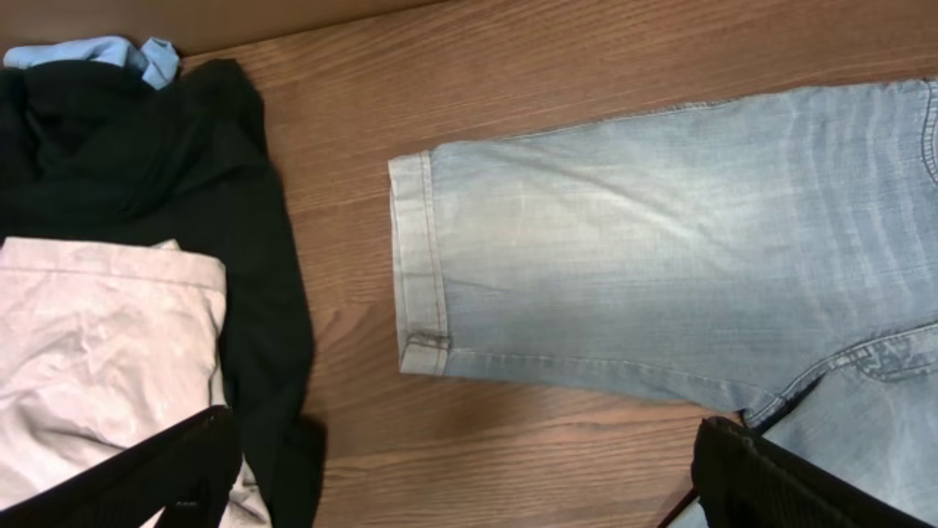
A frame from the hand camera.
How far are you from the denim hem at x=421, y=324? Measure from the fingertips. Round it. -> Approximately 31 centimeters
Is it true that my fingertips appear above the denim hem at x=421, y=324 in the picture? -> No
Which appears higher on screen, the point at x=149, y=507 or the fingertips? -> The fingertips
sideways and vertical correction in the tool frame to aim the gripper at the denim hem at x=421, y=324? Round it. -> Left: 4 centimeters; down: 15 centimeters
